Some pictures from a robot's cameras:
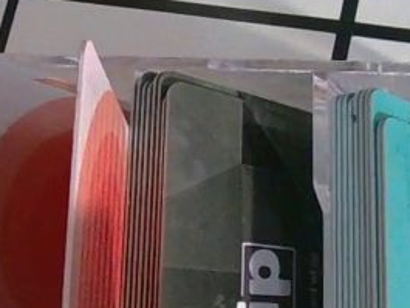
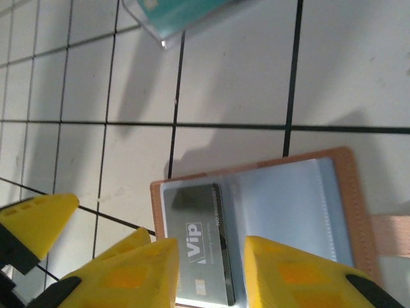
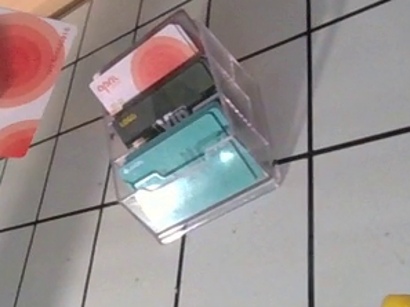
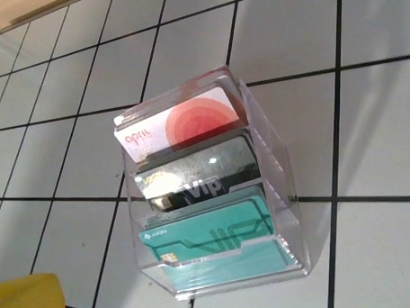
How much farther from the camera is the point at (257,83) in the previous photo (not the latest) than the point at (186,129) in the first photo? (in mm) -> 299 mm.
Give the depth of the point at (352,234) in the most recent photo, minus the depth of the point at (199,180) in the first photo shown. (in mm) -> 107 mm.
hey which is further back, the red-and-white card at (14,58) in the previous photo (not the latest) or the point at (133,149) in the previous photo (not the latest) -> The point at (133,149) in the previous photo (not the latest).
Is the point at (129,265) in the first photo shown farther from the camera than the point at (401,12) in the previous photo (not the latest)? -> No.
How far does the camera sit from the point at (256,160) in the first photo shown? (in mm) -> About 113 mm.
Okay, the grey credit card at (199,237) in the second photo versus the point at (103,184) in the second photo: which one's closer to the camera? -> The grey credit card at (199,237) in the second photo.
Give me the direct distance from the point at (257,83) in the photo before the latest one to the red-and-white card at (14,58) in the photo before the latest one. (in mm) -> About 204 mm.
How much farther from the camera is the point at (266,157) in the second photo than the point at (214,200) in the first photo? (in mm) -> 70 mm.
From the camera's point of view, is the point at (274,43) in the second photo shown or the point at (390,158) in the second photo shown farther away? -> The point at (274,43) in the second photo shown.
